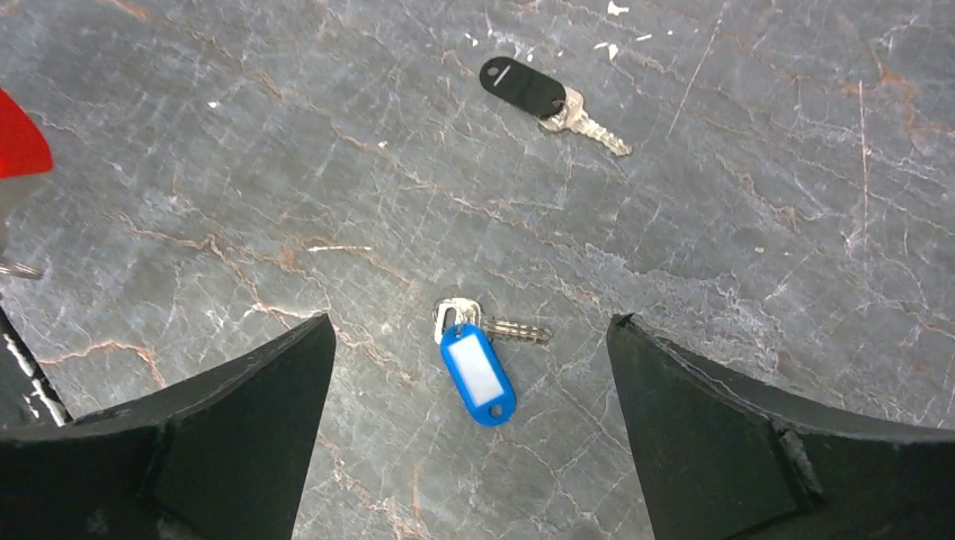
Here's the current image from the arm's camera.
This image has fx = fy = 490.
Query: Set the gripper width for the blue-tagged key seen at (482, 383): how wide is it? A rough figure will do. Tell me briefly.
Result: Side to side, the width of the blue-tagged key seen at (482, 383) is about 1 inch.
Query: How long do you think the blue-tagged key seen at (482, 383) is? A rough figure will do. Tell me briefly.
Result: Measured along its longest side, the blue-tagged key seen at (482, 383) is about 2 inches.
